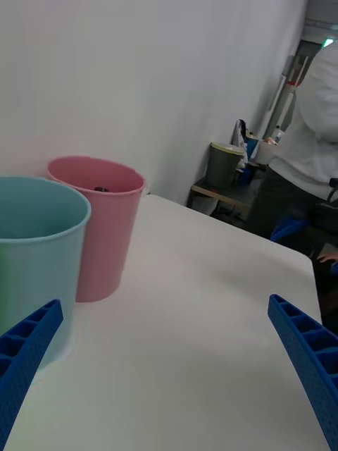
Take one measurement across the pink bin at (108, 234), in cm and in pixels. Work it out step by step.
Real size ≈ 24.3 cm
Edge pixels: (91, 158), (120, 281)
Size in pixels = √((120 − 91)² + (281 − 158)²) = 126 px
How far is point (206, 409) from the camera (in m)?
0.386
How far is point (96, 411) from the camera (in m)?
0.351
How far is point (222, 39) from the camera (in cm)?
113.7
